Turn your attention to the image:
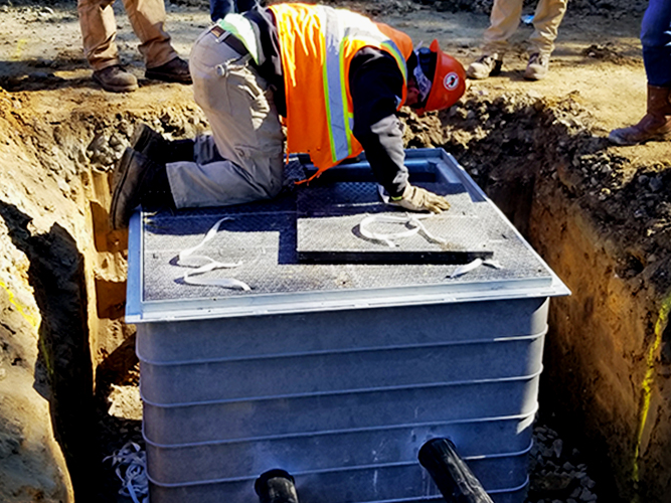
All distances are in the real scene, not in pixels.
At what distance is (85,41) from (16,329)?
8.26ft

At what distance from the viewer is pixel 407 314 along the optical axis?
284 cm

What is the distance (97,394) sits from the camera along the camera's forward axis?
175 inches

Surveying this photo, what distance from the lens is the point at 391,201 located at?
3463 mm

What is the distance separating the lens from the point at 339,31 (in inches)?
131

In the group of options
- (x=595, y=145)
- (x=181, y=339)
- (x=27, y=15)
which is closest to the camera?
(x=181, y=339)

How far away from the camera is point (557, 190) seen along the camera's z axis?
4764mm

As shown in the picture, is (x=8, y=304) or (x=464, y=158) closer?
(x=8, y=304)

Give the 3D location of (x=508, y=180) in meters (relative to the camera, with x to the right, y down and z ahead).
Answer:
(1.12, -0.46, 5.12)

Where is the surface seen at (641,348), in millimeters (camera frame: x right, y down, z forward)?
(1447, 459, 3729)

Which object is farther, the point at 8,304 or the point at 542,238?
the point at 542,238

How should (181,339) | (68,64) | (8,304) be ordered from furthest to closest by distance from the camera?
(68,64) > (8,304) > (181,339)

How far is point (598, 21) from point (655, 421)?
462 cm

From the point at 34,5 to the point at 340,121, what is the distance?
16.2 ft

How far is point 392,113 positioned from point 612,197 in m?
1.57

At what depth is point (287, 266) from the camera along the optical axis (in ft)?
10.0

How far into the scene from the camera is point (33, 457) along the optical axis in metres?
2.63

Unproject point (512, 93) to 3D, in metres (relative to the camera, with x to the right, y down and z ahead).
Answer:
(1.17, -1.05, 5.21)

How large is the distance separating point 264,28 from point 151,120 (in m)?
1.47

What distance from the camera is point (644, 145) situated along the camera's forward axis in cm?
442

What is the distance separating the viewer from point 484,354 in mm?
2958

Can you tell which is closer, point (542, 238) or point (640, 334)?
point (640, 334)

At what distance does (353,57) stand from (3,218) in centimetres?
180
